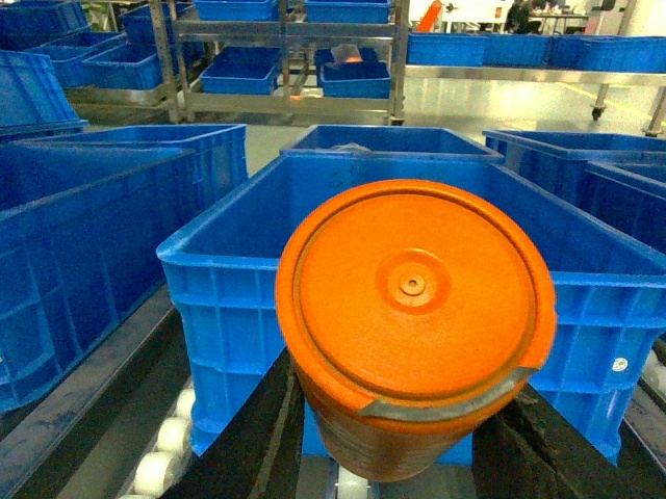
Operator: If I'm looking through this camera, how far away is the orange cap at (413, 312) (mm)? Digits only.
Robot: 64
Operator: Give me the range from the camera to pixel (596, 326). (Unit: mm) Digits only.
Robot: 253
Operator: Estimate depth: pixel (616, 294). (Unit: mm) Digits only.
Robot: 241
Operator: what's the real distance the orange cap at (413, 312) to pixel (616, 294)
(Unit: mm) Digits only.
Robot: 232
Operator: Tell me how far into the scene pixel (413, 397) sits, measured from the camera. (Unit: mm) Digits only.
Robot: 60
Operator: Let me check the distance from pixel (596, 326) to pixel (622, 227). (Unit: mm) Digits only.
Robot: 387
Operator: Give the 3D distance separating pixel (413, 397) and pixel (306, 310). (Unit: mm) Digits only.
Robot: 20
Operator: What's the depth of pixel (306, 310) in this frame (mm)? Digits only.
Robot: 64
